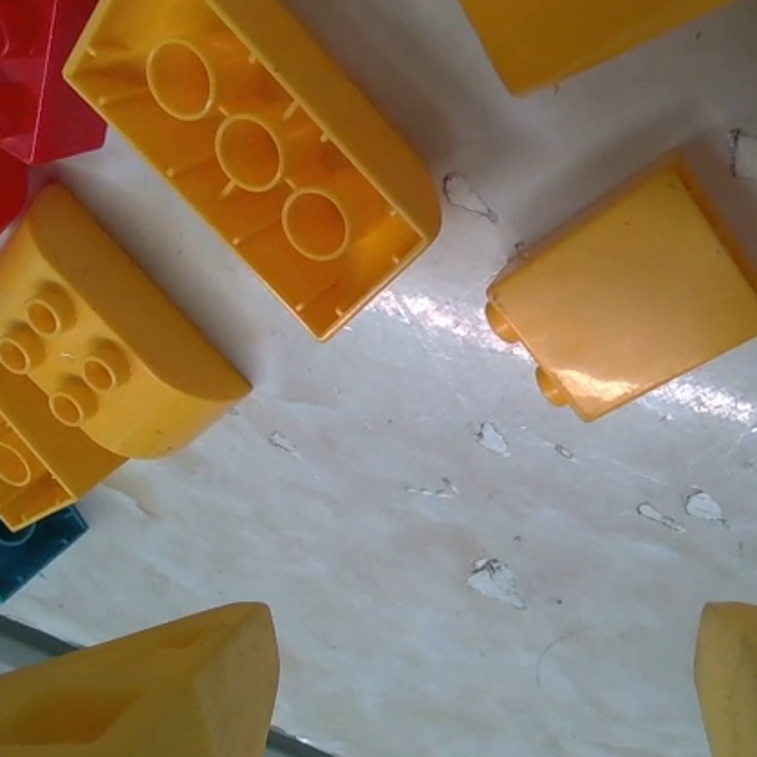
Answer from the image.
**If the arm reached for the image centre instead of the orange lego located at (74, 317), which way would it be off from the orange lego located at (74, 317), right or left?**
right

**If a hook dragged the orange lego located at (74, 317) horizontally until it lined up with the picture's centre, would it move right or left?**
right

